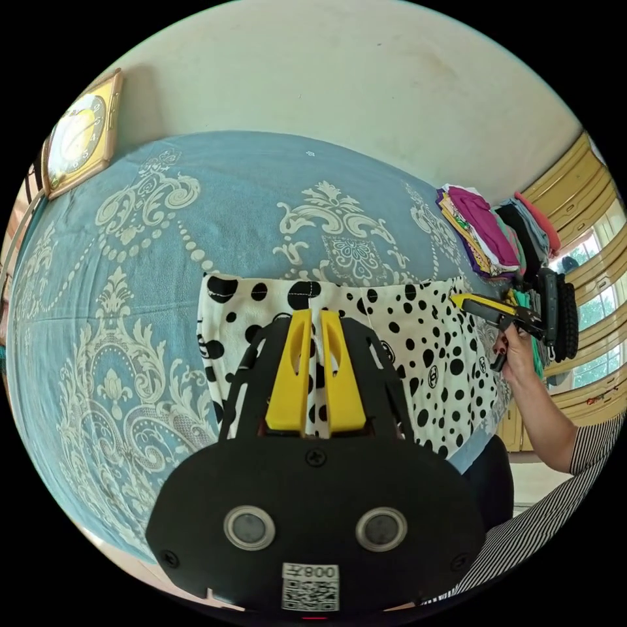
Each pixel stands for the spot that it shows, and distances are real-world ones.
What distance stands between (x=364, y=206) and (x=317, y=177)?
0.643 ft

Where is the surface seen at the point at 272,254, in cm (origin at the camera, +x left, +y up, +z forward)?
(9.7, 14.3, 38.6)

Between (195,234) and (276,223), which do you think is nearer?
(195,234)

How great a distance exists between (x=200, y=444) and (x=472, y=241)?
1.309m

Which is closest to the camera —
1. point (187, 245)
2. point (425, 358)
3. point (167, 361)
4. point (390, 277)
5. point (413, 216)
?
point (167, 361)

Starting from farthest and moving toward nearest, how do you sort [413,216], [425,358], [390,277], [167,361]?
[413,216] > [390,277] > [425,358] > [167,361]

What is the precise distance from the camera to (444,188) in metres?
0.773

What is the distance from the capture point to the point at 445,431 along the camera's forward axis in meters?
0.375

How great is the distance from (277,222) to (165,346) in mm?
372

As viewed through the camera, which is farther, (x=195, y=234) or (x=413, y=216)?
(x=413, y=216)

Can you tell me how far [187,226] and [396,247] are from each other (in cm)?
60.0

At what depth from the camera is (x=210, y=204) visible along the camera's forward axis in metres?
0.372

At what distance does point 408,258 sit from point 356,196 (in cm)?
28.9

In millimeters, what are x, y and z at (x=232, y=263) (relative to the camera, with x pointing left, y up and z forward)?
(174, 116, 350)

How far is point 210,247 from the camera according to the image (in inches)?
13.51

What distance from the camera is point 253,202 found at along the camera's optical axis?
16.17 inches

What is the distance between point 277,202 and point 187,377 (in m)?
0.469

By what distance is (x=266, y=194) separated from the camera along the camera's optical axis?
1.419 feet

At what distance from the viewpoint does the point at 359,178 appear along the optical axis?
2.023 ft

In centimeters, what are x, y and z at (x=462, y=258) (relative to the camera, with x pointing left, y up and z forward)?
(-74.5, 31.1, 73.0)

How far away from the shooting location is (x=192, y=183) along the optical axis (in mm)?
372

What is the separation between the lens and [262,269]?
369mm

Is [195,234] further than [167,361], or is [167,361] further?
[195,234]
